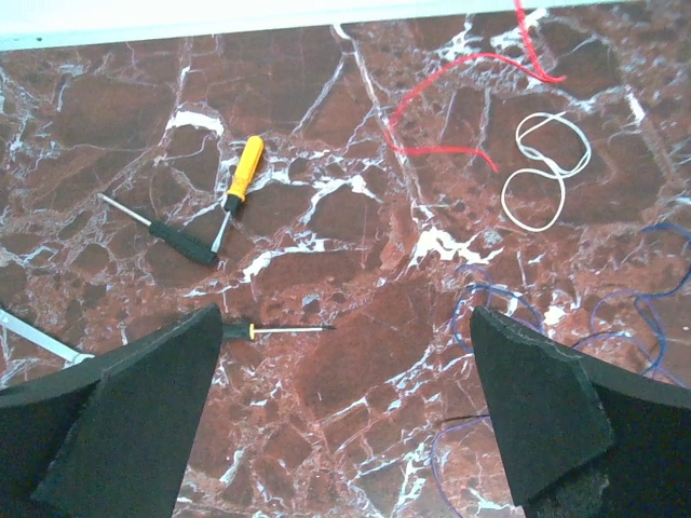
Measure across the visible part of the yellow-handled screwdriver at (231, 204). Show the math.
Actual size: about 13.0 cm
Edge pixels: (214, 252), (257, 136)
Size in pixels = sqrt((257 - 214)^2 + (252 - 136)^2) = 124 px
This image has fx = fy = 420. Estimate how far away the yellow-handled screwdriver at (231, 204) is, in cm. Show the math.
Depth = focal length * actual size / size in pixels = 420 * 13.0 / 124 = 44.0 cm
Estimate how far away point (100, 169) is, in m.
0.441
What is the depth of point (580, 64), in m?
0.488
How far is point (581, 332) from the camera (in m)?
0.393
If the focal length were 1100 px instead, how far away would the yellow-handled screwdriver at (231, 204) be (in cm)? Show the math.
Depth = focal length * actual size / size in pixels = 1100 * 13.0 / 124 = 115.3 cm
